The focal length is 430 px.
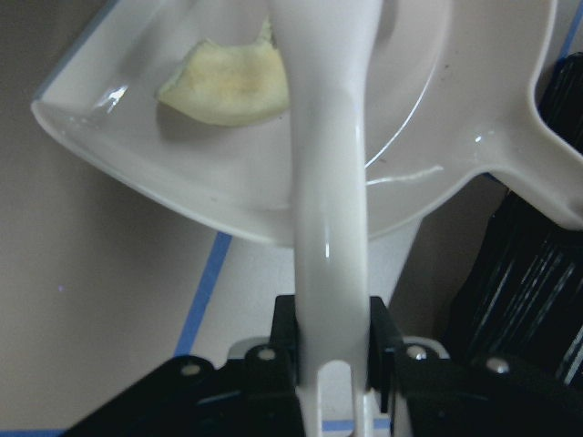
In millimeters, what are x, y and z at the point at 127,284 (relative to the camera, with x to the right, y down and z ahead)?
(-94, 37, 233)

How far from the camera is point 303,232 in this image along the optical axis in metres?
0.14

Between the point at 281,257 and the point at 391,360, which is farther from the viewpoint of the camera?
the point at 281,257

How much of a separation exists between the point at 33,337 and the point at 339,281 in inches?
6.94

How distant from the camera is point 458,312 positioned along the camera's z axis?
0.37m

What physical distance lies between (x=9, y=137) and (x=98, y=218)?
0.05m

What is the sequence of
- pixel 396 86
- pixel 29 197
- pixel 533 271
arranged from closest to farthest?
pixel 29 197 → pixel 396 86 → pixel 533 271

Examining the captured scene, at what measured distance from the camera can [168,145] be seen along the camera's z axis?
0.22 meters

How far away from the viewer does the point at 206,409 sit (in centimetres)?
10.0

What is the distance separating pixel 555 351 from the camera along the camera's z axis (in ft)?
0.96

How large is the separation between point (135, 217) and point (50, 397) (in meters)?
0.11

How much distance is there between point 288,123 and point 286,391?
0.18 meters

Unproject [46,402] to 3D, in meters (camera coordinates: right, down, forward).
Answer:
(-0.138, 0.101, 0.231)

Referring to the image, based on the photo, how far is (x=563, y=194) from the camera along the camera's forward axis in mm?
207

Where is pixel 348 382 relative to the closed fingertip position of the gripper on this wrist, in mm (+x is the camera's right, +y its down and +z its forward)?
(8, 25, 4)

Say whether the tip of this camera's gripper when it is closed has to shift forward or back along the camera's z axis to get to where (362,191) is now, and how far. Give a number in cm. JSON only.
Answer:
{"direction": "back", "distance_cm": 2.0}

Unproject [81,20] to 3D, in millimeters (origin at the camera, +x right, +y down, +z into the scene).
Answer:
(-97, -88, 190)

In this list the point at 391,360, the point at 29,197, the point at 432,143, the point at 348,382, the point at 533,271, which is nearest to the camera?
the point at 391,360

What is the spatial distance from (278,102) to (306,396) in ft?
0.51

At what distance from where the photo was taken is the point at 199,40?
8.45 inches

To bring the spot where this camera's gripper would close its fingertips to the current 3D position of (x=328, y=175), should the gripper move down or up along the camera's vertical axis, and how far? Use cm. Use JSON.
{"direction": "up", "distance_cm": 5.2}

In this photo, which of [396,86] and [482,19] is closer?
[482,19]

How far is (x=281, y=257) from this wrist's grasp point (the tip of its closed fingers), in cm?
11.9

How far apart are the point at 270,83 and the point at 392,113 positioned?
7.9cm

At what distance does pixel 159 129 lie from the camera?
219mm

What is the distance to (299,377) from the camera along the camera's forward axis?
0.14 metres

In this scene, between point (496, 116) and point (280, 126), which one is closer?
point (496, 116)
